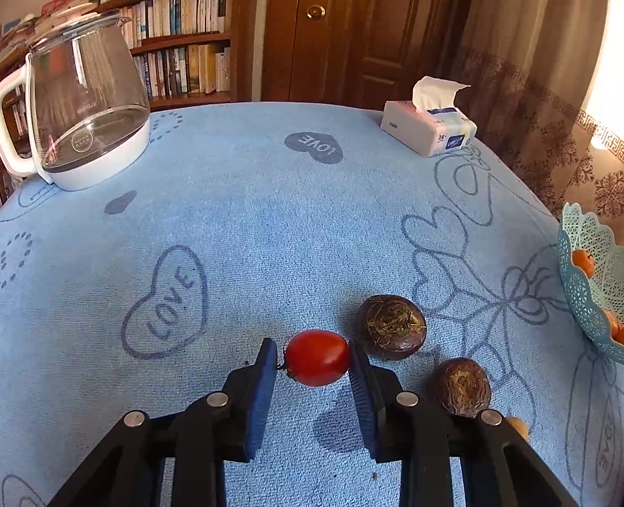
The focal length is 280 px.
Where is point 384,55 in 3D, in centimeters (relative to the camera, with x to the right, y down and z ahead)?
(31.1, -86.3, 97.8)

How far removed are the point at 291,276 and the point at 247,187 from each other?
103 mm

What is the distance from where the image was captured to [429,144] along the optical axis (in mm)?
323

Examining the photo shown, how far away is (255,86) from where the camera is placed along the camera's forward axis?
1109 millimetres

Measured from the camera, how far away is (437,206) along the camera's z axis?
26.0 cm

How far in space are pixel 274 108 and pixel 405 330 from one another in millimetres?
363

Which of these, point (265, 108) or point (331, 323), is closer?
point (331, 323)

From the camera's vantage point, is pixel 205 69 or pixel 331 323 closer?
pixel 331 323

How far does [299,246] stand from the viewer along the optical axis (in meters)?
0.20

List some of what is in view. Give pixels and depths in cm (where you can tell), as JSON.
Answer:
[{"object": "small tan fruit", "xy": [517, 426]}, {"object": "tissue pack", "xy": [430, 127], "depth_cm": 31.0}, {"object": "small red tomato", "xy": [317, 357], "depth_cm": 10.7}, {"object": "pale blue lattice fruit basket", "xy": [577, 292]}]

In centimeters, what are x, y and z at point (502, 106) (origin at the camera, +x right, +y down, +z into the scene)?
(61.5, -49.3, 67.8)

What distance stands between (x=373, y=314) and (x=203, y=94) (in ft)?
3.79

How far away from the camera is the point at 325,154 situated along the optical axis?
0.30 metres

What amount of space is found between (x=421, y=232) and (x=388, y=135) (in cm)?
19.8

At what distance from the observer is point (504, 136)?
2.417 feet

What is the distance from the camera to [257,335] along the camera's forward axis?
15.6cm

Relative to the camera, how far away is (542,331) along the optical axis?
6.95 inches
